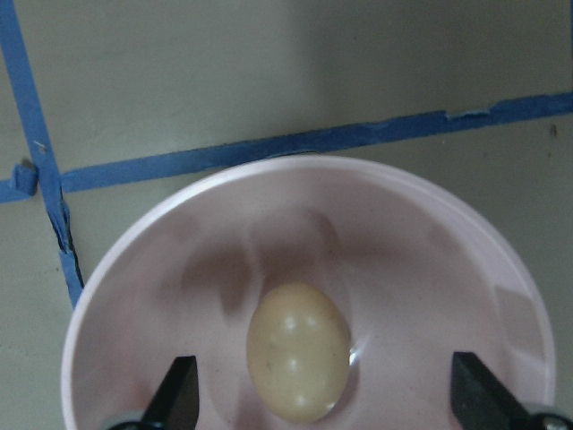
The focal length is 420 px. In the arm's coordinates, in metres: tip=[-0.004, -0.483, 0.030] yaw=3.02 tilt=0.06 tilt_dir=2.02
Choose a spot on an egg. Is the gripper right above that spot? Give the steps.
Egg: at (299, 333)
Going straight down, the gripper lands at: (321, 365)
Gap right in the image ≈ -0.008 m
Gap up in the image ≈ 0.012 m
Image right, in the arm's axes = (cos(yaw), sin(yaw)) = (cos(3.02), sin(3.02)) = (-0.993, 0.121)
Image up, in the arm's axes = (-sin(yaw), cos(yaw)) = (-0.121, -0.993)
Move = gap right × image right + gap up × image up = -0.008 × (-0.993, 0.121) + 0.012 × (-0.121, -0.993) = (0.006, -0.013) m
Goal = tip + move = (-0.004, -0.483) + (0.006, -0.013) = (0.002, -0.496) m
Length of the move = √(0.006² + (-0.013)²) = 0.014 m
Lined up (within 0.02 m)? 0.014 < 0.02, so yes
